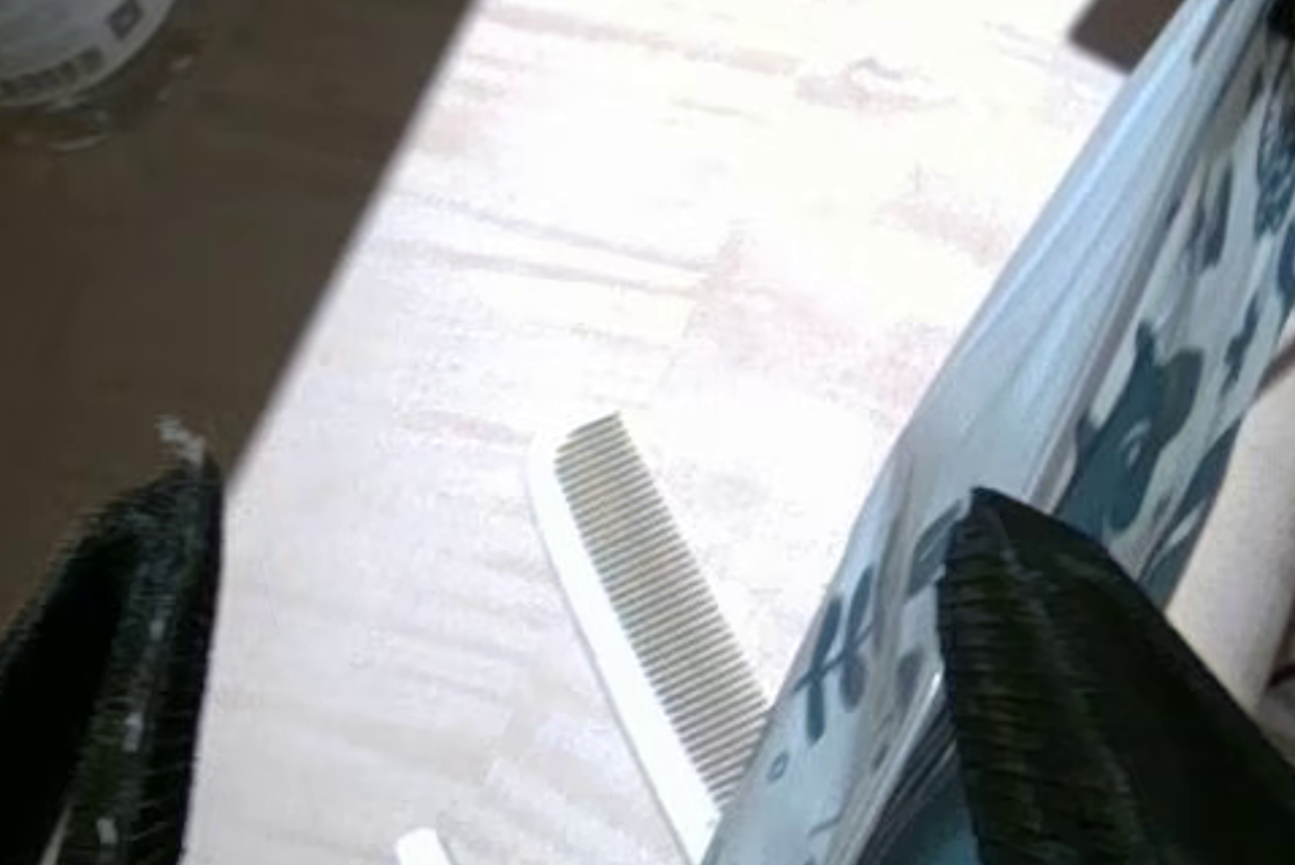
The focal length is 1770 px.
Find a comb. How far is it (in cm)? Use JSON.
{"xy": [659, 638], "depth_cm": 34.7}
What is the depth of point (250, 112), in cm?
41.0
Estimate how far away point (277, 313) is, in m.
0.39
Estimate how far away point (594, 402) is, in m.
0.37
